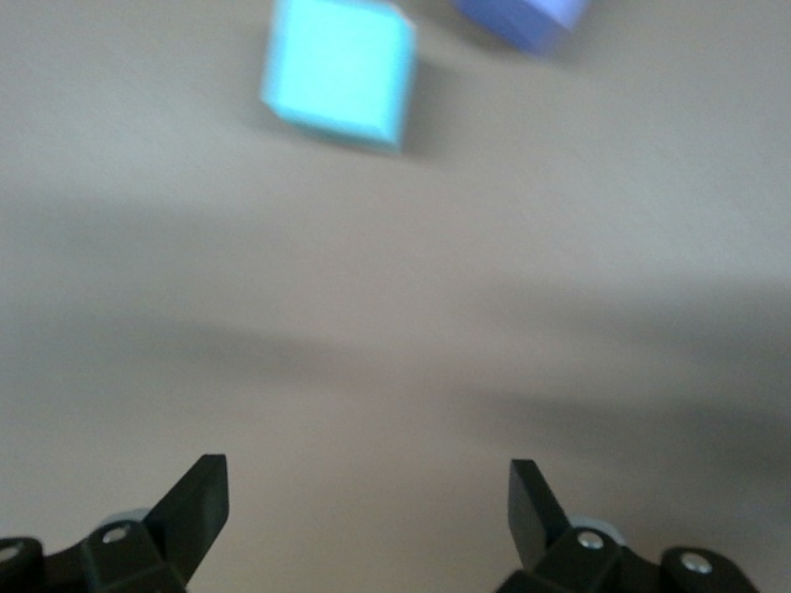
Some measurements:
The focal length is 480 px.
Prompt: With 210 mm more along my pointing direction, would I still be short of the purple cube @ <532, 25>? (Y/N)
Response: N.

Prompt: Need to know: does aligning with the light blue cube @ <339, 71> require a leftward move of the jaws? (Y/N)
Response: Y.

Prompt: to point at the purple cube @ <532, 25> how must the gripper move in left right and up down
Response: 80 mm right; 199 mm up.

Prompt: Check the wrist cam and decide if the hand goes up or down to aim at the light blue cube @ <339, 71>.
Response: Up.

